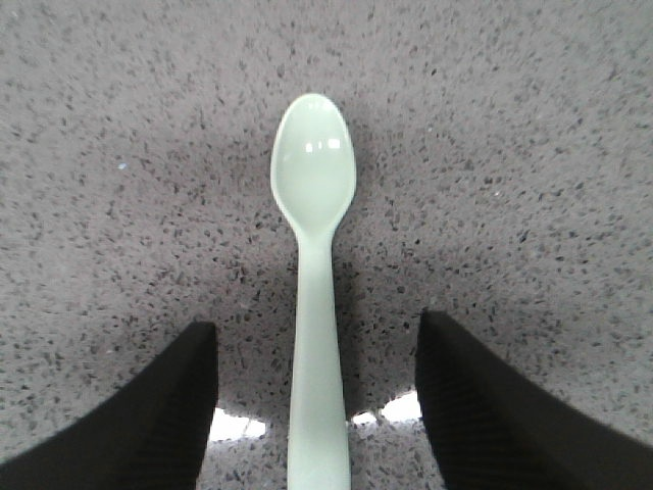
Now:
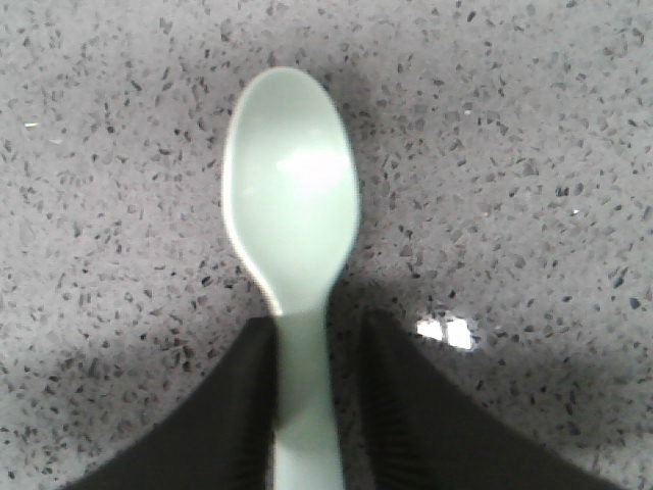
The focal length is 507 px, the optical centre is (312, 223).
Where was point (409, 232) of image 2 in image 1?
[391, 201]
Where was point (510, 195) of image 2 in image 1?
[456, 181]
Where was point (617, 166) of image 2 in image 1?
[522, 167]
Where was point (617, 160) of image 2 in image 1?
[522, 164]
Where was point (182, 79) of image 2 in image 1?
[251, 98]
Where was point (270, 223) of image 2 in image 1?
[306, 183]
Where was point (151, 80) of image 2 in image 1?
[232, 97]
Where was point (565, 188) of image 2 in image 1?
[490, 179]
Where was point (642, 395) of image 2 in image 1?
[538, 312]
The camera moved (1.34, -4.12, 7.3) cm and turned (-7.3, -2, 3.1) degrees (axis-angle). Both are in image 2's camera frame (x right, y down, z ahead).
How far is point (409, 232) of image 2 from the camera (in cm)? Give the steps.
Same point in image 1: (391, 201)
Lens distortion: small
With the camera's turn undone = (391, 201) rotated by (7.3, 2, -3.1) degrees = (407, 130)
Shift in y = 130 - 232 = -102 px
Pixels from centre = 130 - 223 = -93 px
Depth = (focal length * move down - pixels from centre * move ahead) / shift = (507 * (-4.12) - (-93) * 7.3) / (-102) = (-2088.84 - (-678.9)) / (-102) = -1409.94 / (-102) = 13.8 cm
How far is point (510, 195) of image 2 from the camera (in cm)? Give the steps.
Same point in image 1: (456, 181)
Lens distortion: small
With the camera's turn undone = (456, 181) rotated by (7.3, 2, -3.1) degrees = (474, 106)
Shift in y = 106 - 195 = -89 px
Pixels from centre = 106 - 223 = -117 px
Depth = (focal length * move down - pixels from centre * move ahead) / shift = (507 * (-4.12) - (-117) * 7.3) / (-89) = (-2088.84 - (-854.1)) / (-89) = -1234.74 / (-89) = 13.9 cm
